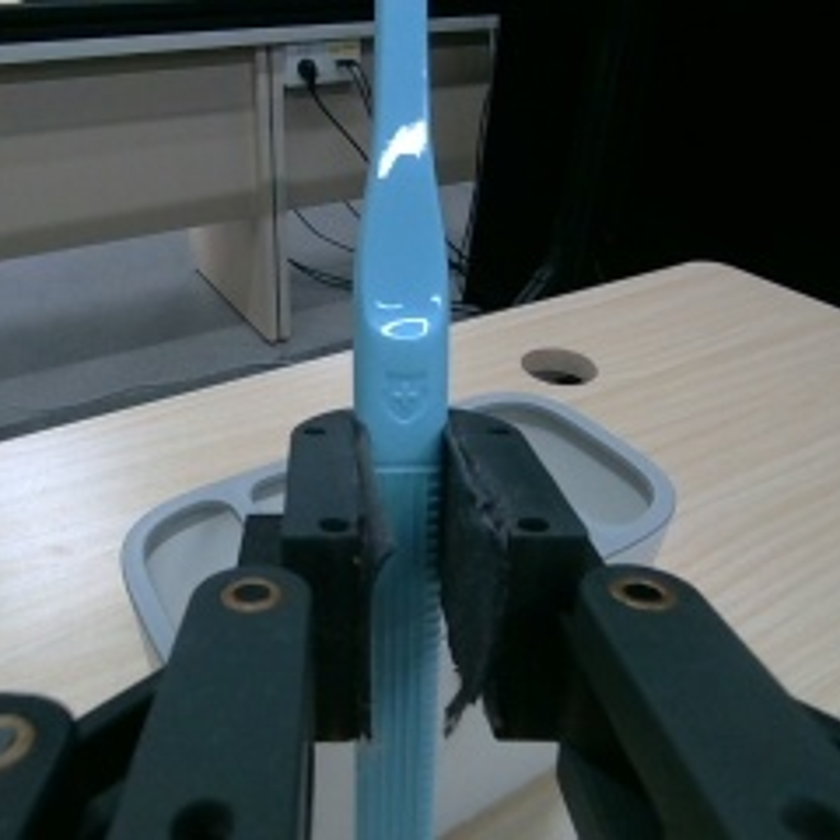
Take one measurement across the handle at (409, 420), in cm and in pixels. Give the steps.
Real size ≈ 1.0 cm
Edge pixels: (362, 420), (446, 420)
Apparent size = 446 - 362 = 84 px
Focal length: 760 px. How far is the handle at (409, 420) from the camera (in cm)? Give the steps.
Depth = focal length × real size / apparent size = 760 × 1.0 / 84 = 9.0 cm
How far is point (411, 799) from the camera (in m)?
0.107
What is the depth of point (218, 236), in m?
2.014
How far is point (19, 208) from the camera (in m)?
1.476
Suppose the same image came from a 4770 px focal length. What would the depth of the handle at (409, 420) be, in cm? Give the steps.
Depth = focal length × real size / apparent size = 4770 × 1.0 / 84 = 56.8 cm
